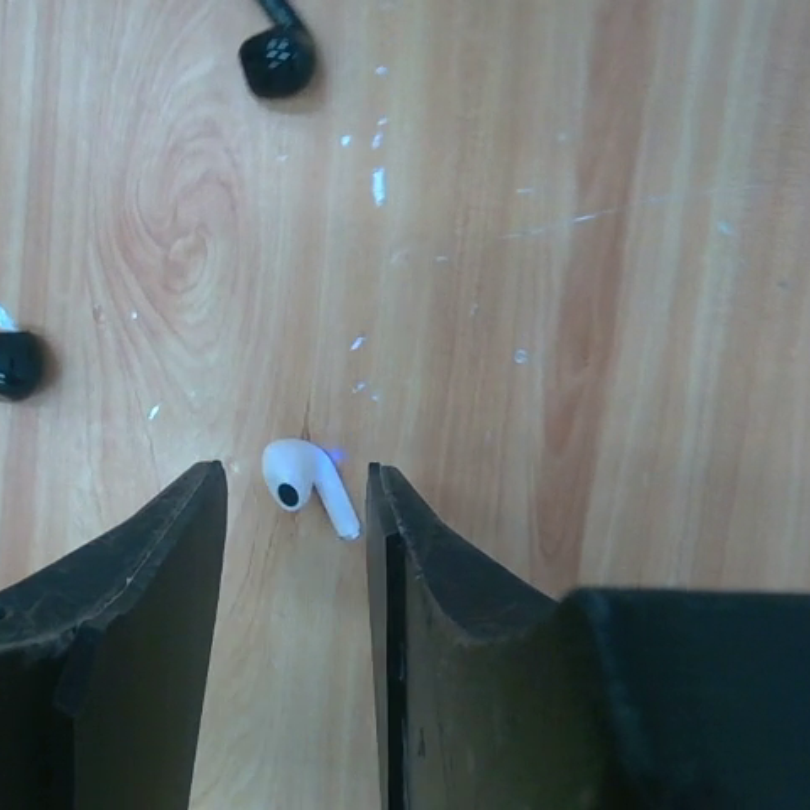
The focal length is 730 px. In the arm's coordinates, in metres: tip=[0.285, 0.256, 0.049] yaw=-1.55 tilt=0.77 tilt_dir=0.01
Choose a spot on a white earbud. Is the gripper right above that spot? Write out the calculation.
White earbud: at (299, 468)
Spot straight below the gripper: (292, 458)
Gap right in the picture ≈ 0.002 m
Gap up in the picture ≈ -0.002 m
Picture right, in the arm's axes = (cos(yaw), sin(yaw)) = (cos(-1.55), sin(-1.55)) = (0.021, -1.000)
Picture up, in the arm's axes = (-sin(yaw), cos(yaw)) = (1.000, 0.021)
Move = gap right × picture right + gap up × picture up = 0.002 × (0.021, -1.000) + (-0.002) × (1.000, 0.021) = (-0.002, -0.002) m
Target = tip + move = (0.285, 0.256) + (-0.002, -0.002) = (0.283, 0.254) m
Distance to move = √((-0.002)² + (-0.002)²) = 0.003 m
Lined up (within 0.02 m)? 0.003 < 0.02, so yes
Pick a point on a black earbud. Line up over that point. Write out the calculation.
Black earbud: at (279, 51)
Spot straight below the gripper: (292, 458)
Gap right in the picture ≈ -0.001 m
Gap up in the picture ≈ 0.095 m
Picture right, in the arm's axes = (cos(yaw), sin(yaw)) = (cos(-1.55), sin(-1.55)) = (0.021, -1.000)
Picture up, in the arm's axes = (-sin(yaw), cos(yaw)) = (1.000, 0.021)
Move = gap right × picture right + gap up × picture up = -0.001 × (0.021, -1.000) + 0.095 × (1.000, 0.021) = (0.095, 0.003) m
Target = tip + move = (0.285, 0.256) + (0.095, 0.003) = (0.380, 0.259) m
Distance to move = √(0.095² + 0.003²) = 0.095 m
Lined up already (within 0.02 m)? 0.095 ≥ 0.02, so no
